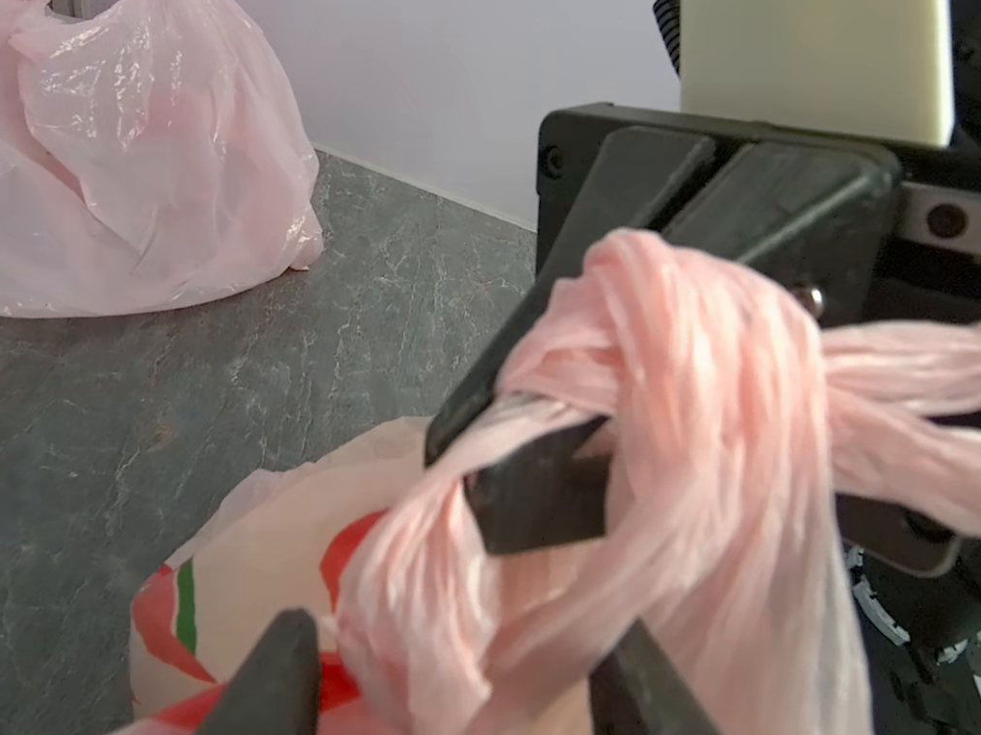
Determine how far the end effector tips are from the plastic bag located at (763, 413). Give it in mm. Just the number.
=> 56
